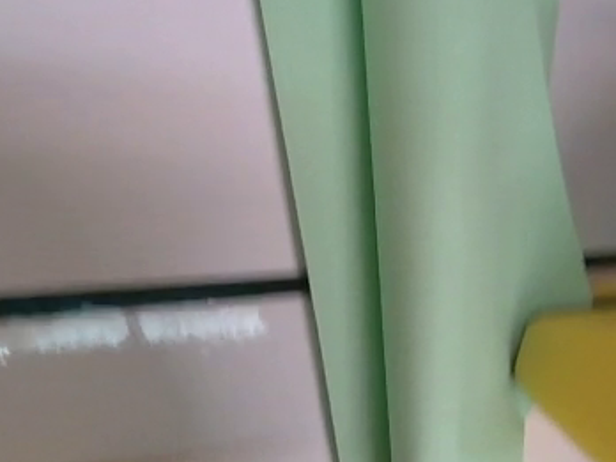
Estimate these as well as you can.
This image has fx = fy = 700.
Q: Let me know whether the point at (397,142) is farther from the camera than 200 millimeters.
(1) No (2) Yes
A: (1) No
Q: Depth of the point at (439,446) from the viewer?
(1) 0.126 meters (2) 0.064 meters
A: (1) 0.126 meters
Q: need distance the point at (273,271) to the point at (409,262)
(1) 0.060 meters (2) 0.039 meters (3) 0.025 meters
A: (3) 0.025 meters
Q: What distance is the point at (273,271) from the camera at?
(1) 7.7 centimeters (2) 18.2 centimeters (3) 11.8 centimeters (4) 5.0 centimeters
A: (3) 11.8 centimeters
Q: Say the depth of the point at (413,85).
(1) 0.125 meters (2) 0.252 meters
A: (1) 0.125 meters
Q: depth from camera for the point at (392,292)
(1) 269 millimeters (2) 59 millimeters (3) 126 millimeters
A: (3) 126 millimeters
